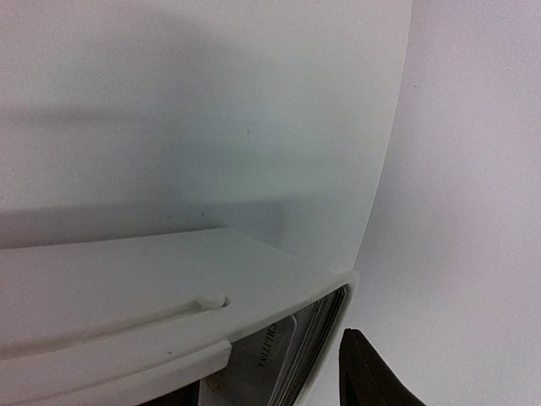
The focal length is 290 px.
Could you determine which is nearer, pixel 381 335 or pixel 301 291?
pixel 301 291

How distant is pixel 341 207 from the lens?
0.21 meters

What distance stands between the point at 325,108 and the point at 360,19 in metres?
0.07

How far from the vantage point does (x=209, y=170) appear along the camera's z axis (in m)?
0.12

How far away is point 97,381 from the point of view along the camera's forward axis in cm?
3.6

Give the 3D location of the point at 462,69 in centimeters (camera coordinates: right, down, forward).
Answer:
(18.3, -12.3, 20.6)

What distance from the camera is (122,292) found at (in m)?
0.06

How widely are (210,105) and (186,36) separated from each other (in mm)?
28

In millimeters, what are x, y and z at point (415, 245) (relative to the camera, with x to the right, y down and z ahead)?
(150, 42, 260)

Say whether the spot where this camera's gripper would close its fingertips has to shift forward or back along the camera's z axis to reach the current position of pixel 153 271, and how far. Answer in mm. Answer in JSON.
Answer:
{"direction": "back", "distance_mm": 17}

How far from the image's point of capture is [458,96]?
21.4 cm

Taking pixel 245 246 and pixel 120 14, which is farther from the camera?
pixel 245 246

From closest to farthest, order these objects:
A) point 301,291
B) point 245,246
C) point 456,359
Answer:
point 301,291 → point 245,246 → point 456,359

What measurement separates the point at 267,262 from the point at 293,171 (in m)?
0.07

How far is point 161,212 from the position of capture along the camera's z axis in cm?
10.4

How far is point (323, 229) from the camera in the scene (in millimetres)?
205

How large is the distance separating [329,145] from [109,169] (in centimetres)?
12.8

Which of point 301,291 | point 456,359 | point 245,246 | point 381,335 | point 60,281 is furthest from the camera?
point 381,335

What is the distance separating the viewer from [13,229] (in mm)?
65

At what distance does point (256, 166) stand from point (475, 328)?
0.27 metres

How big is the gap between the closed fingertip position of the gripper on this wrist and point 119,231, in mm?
66

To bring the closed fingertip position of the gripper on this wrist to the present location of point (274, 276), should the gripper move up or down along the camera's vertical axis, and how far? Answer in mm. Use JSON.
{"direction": "up", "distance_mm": 29}

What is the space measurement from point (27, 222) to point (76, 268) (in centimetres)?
2.4

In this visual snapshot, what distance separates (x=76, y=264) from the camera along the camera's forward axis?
0.223ft

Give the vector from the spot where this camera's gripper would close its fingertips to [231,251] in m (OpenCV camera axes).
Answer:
(-0.011, -0.035, 0.010)

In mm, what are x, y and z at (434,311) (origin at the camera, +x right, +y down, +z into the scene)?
(174, 111, 250)

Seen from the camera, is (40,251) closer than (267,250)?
Yes
